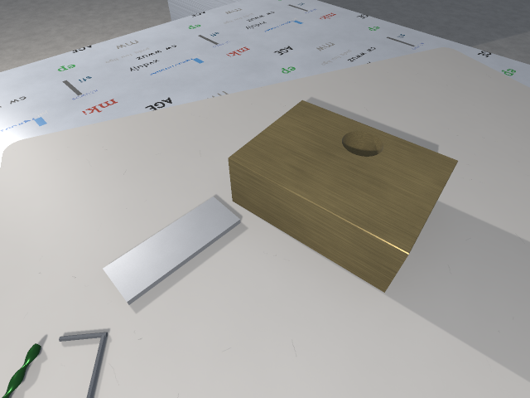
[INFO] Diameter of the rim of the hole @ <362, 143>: 3.2 centimetres
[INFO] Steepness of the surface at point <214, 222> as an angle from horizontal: 0°
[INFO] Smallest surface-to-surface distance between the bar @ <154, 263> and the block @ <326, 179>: 1.1 centimetres
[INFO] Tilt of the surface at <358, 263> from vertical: 0°
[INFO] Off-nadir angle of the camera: 42°
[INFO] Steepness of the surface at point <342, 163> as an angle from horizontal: 0°
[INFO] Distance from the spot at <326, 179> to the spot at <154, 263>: 13.6 centimetres
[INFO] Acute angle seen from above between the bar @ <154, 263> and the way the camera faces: 45°
